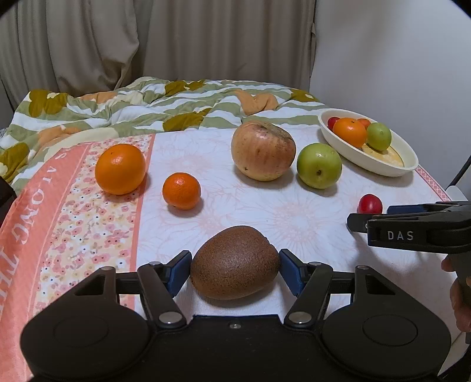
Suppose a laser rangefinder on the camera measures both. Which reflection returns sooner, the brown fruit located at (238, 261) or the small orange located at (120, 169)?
the brown fruit

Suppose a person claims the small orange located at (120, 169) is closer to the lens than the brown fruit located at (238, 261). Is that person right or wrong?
wrong

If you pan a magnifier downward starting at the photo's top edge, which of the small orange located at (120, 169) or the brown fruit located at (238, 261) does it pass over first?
the small orange

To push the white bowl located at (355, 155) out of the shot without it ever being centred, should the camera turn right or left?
left

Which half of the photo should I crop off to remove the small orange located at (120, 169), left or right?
left

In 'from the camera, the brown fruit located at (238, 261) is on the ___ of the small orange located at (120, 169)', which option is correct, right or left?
right

